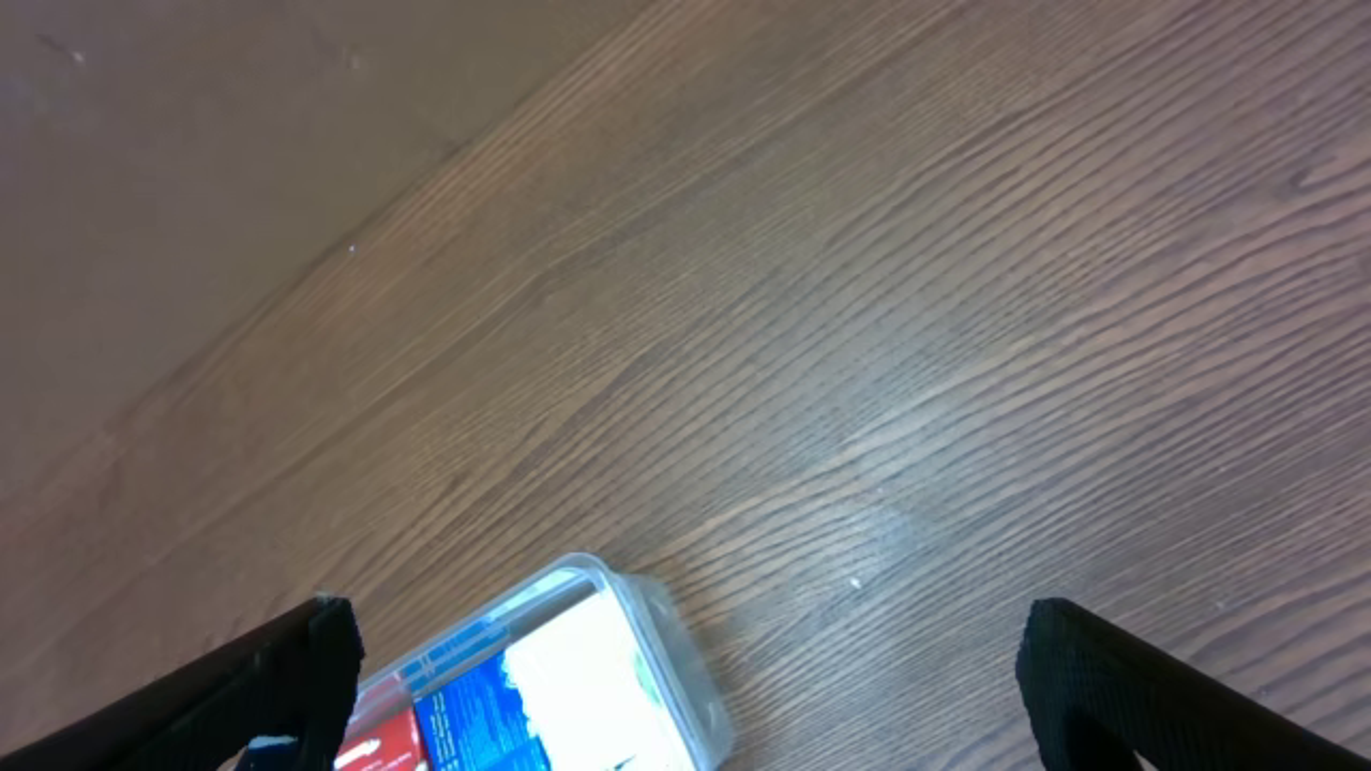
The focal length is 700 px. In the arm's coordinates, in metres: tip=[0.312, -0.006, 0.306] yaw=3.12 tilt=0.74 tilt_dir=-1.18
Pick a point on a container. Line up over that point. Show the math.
Container: pixel (579, 596)
Going straight down, the gripper lands at: (876, 574)
Error right in the image ≈ -0.163 m
Error up in the image ≈ -0.015 m
Image right, in the arm's axes = (cos(yaw), sin(yaw)) = (cos(3.12), sin(3.12)) = (-1.000, 0.022)
Image up, in the arm's axes = (-sin(yaw), cos(yaw)) = (-0.022, -1.000)
Move = error right × image right + error up × image up = -0.163 × (-1.000, 0.022) + (-0.015) × (-0.022, -1.000) = (0.163, 0.011) m
New position = tip + move = (0.312, -0.006) + (0.163, 0.011) = (0.475, 0.005) m
Distance to move = √(0.163² + 0.011²) = 0.163 m
Lined up already (within 0.02 m)? 0.163 ≥ 0.02, so no
